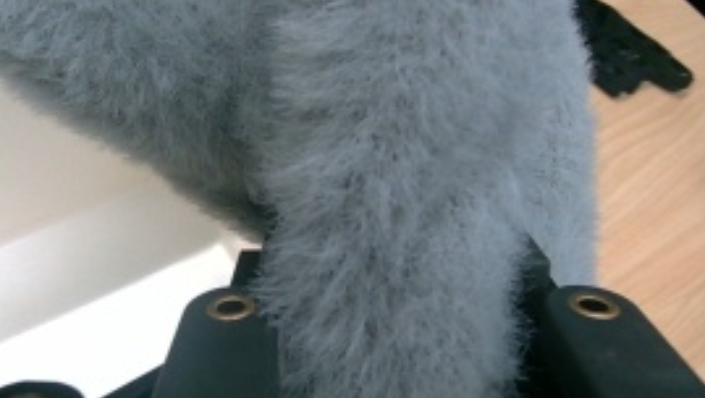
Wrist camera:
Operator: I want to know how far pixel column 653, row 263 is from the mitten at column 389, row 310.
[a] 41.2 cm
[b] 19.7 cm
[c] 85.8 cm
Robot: a
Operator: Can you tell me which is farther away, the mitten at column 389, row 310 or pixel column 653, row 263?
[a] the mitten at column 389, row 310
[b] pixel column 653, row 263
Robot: b
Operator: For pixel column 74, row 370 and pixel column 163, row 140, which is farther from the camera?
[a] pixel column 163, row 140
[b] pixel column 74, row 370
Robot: b
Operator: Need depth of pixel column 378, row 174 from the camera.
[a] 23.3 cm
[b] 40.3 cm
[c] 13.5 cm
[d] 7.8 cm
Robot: d
